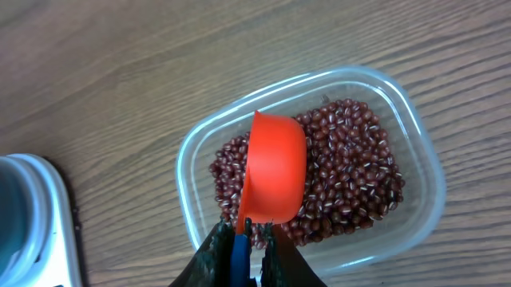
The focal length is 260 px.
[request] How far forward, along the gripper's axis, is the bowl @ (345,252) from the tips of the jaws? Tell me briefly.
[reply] Looks like 38 mm.
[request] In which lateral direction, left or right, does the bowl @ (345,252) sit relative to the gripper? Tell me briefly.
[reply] Right, that's it.
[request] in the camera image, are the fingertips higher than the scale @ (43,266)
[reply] Yes.
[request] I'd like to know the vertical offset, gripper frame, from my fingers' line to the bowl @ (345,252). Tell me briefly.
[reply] Around 49 mm down, I think.
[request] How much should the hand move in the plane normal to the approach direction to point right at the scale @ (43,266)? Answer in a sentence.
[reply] The alignment correction needed for the scale @ (43,266) in the gripper's frame is 223 mm to the left and 162 mm down.
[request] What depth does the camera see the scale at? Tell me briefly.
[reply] Approximately 273 mm.
